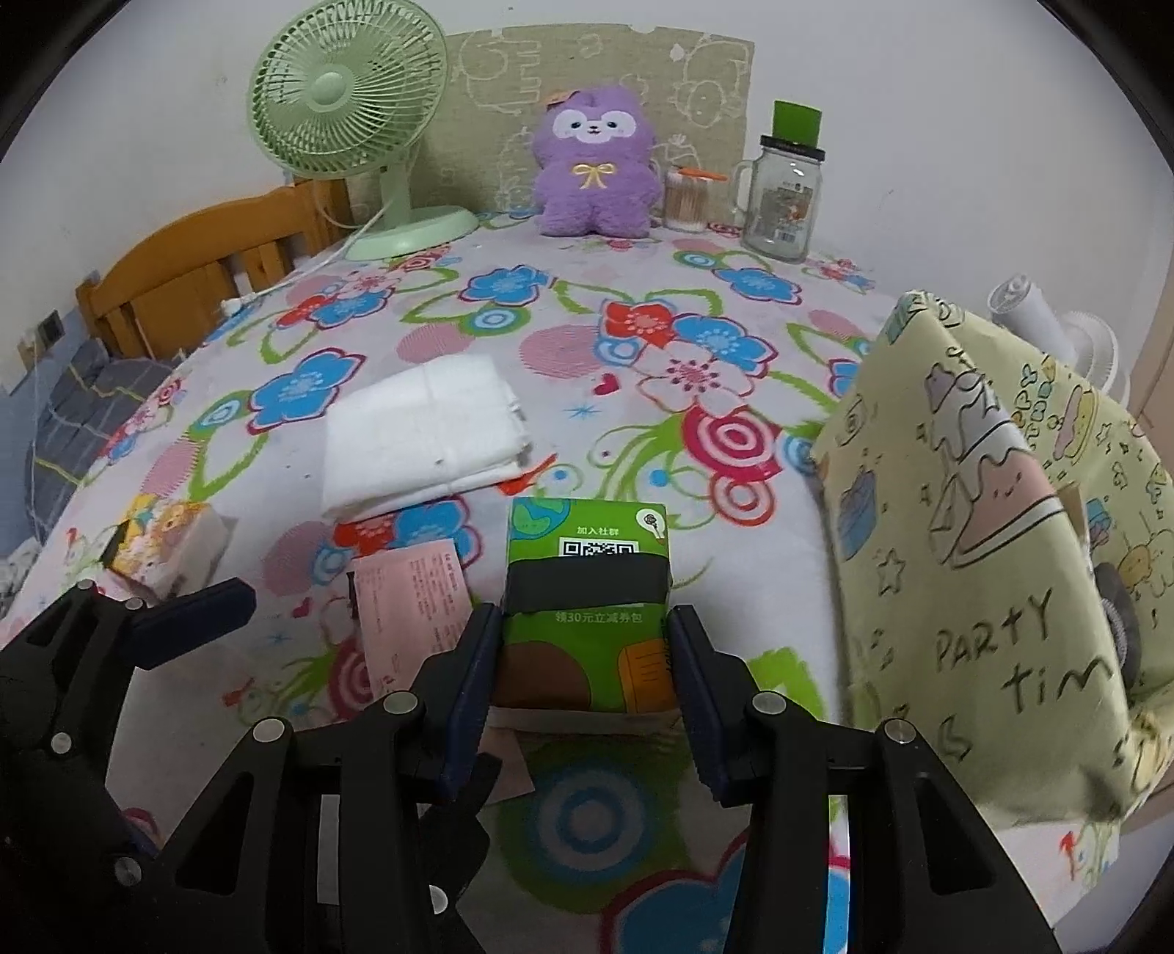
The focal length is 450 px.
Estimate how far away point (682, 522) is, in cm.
17.5
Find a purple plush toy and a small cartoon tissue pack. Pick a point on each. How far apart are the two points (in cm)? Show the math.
Purple plush toy: pixel (596, 180), depth ≈ 38.3 cm
Small cartoon tissue pack: pixel (585, 654), depth ≈ 11.0 cm
Offset in the image plane ≈ 37.2 cm
Depth offset = 38.3 - 11.0 = 27.3 cm
Distance = sqrt(offset in the image plane^2 + depth offset^2) = sqrt(37.2^2 + 27.3^2) = 46.1 cm
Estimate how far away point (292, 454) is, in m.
0.201
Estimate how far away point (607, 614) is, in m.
0.117
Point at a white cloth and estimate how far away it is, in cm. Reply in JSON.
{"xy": [438, 428], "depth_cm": 17.8}
